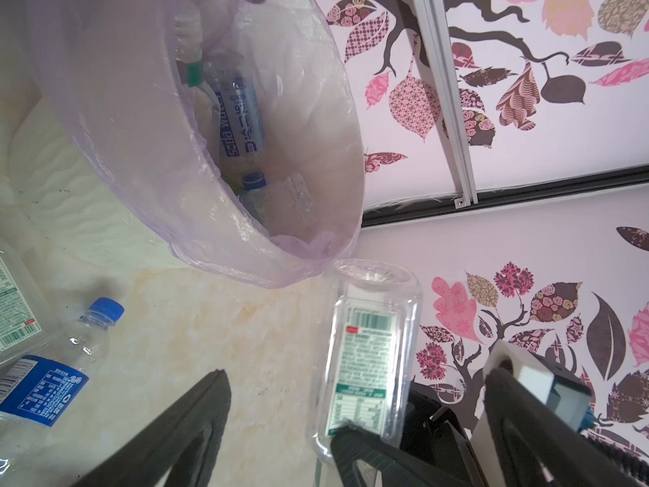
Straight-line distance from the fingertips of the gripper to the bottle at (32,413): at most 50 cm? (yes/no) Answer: yes
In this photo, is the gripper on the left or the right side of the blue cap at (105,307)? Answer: right
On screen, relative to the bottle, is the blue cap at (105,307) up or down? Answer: up
